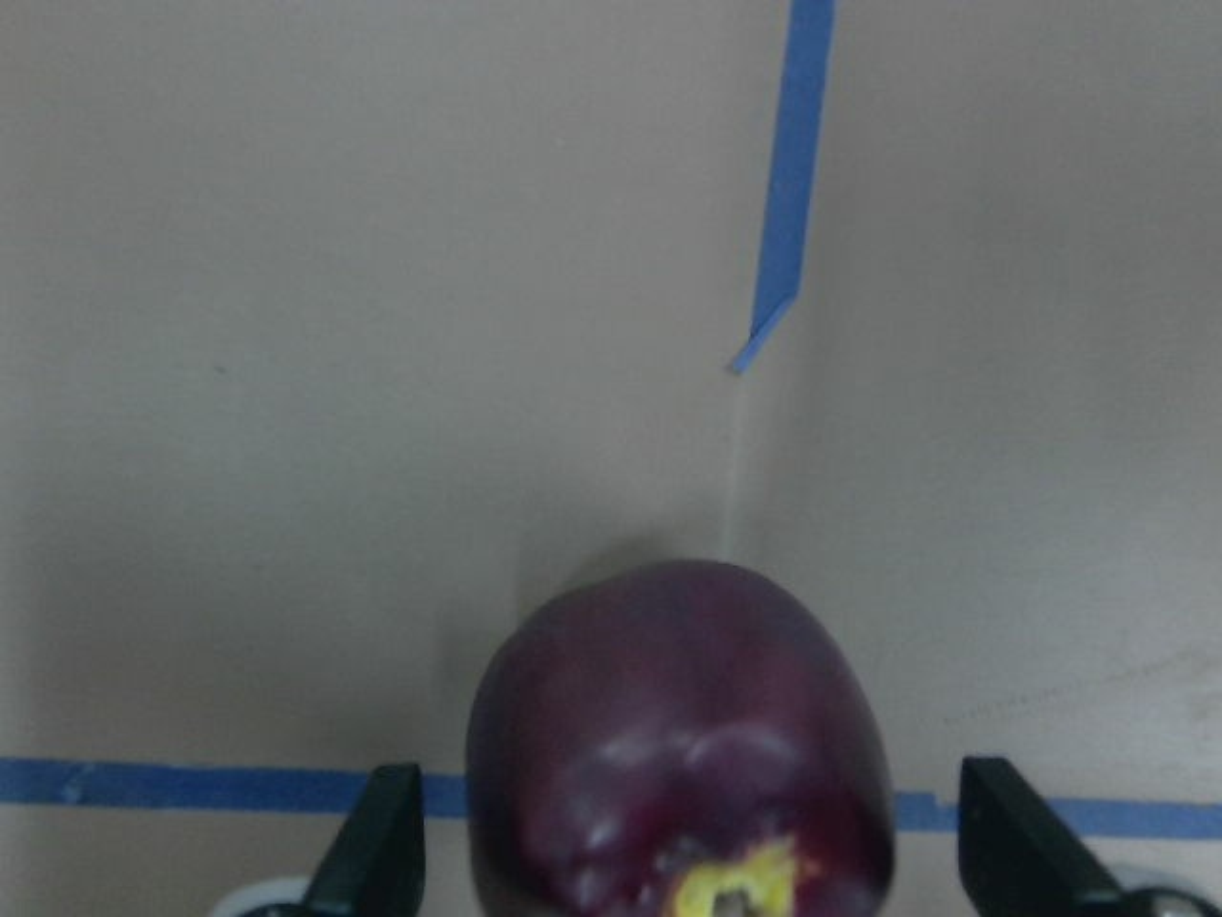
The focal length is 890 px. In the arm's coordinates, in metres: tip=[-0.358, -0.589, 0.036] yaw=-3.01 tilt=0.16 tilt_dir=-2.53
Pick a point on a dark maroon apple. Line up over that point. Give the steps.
Dark maroon apple: pixel (676, 759)
Where the gripper would land: (684, 779)
Offset right in the picture ≈ -0.004 m
Offset up in the picture ≈ 0.010 m
Picture right, in the arm's axes = (cos(yaw), sin(yaw)) = (cos(-3.01), sin(-3.01)) = (-0.991, -0.131)
Picture up, in the arm's axes = (-sin(yaw), cos(yaw)) = (0.131, -0.991)
Move = offset right * picture right + offset up * picture up = -0.004 * (-0.991, -0.131) + 0.010 * (0.131, -0.991) = (0.005, -0.009) m
New position = tip + move = (-0.358, -0.589) + (0.005, -0.009) = (-0.353, -0.598) m
Length of the move = sqrt(0.005^2 + (-0.009)^2) = 0.010 m
Lined up already (within 0.02 m)? 0.010 < 0.02, so yes
